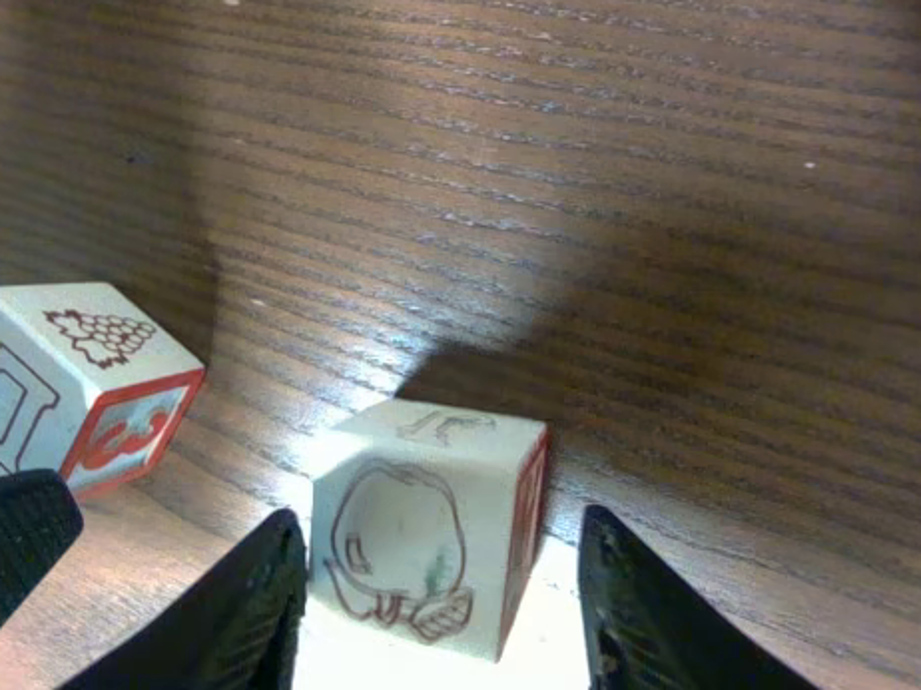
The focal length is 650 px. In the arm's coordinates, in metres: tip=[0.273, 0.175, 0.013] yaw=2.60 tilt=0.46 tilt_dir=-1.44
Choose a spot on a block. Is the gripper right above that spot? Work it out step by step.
Block: pixel (70, 379)
Going straight down, the gripper lands at: (429, 565)
Gap right in the picture ≈ -0.062 m
Gap up in the picture ≈ 0.025 m
Picture right, in the arm's axes = (cos(yaw), sin(yaw)) = (cos(2.60), sin(2.60)) = (-0.857, 0.516)
Picture up, in the arm's axes = (-sin(yaw), cos(yaw)) = (-0.516, -0.857)
Move = gap right × picture right + gap up × picture up = -0.062 × (-0.857, 0.516) + 0.025 × (-0.516, -0.857) = (0.040, -0.053) m
Target = tip + move = (0.273, 0.175) + (0.040, -0.053) = (0.313, 0.122) m
Distance to move = √(0.040² + (-0.053)²) = 0.066 m
Lined up (within 0.02 m)? 0.066 ≥ 0.02, so no
